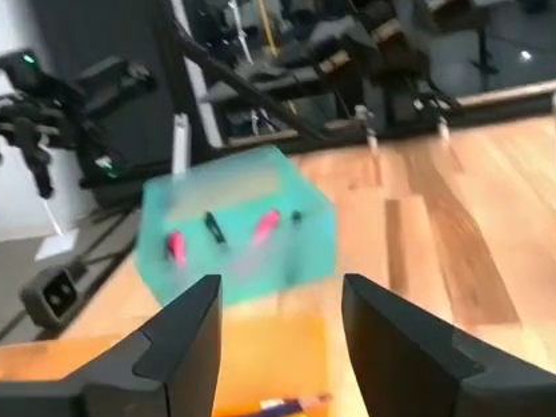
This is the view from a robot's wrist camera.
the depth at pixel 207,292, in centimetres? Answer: Pixel 207,292 sits about 9.0 centimetres away.
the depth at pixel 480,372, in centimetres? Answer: Pixel 480,372 sits about 6.2 centimetres away.
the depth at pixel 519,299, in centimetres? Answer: Pixel 519,299 sits about 33.6 centimetres away.
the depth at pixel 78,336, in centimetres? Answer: Pixel 78,336 sits about 40.9 centimetres away.
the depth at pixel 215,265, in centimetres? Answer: Pixel 215,265 sits about 37.9 centimetres away.
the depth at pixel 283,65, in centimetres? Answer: Pixel 283,65 sits about 125.8 centimetres away.
